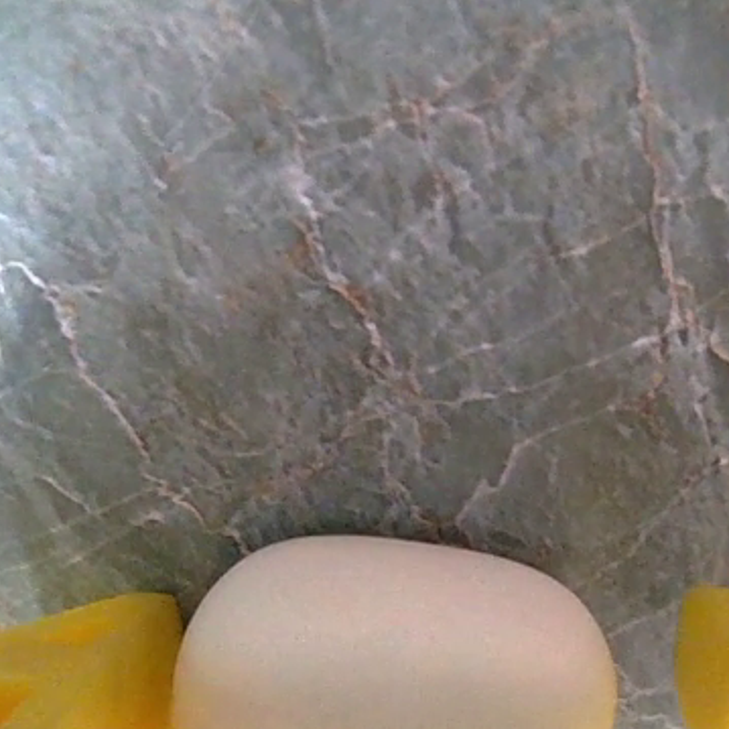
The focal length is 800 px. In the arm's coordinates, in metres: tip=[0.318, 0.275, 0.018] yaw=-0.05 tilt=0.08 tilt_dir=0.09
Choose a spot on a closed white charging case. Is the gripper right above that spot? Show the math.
Closed white charging case: at (388, 669)
Where the gripper would land: (429, 625)
Offset right in the image ≈ -0.005 m
Offset up in the image ≈ 0.009 m (measured in the arm's xy plane; from this camera angle, the point appears below the landing spot)
Image right, in the arm's axes = (cos(yaw), sin(yaw)) = (cos(-0.05), sin(-0.05)) = (0.999, -0.050)
Image up, in the arm's axes = (-sin(yaw), cos(yaw)) = (0.050, 0.999)
Move = offset right × image right + offset up × image up = -0.005 × (0.999, -0.050) + 0.009 × (0.050, 0.999) = (-0.005, 0.009) m
Goal = tip + move = (0.318, 0.275) + (-0.005, 0.009) = (0.313, 0.284) m
Length of the move = √((-0.005)² + 0.009²) = 0.010 m
Lined up (within 0.02 m)? 0.010 < 0.02, so yes
